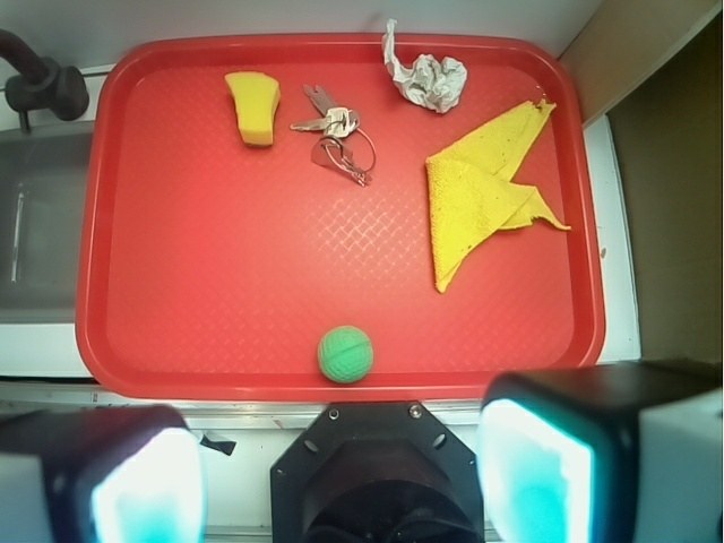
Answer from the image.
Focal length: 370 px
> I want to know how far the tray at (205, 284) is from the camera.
Approx. 30.2 centimeters.
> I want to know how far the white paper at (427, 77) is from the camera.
Approx. 31.2 centimeters.
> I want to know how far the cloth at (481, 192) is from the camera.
Approx. 30.0 centimeters.
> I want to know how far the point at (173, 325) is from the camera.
Approx. 29.8 centimeters.
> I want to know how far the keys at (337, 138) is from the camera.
Approx. 31.4 centimeters.
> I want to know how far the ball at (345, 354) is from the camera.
Approx. 26.9 centimeters.
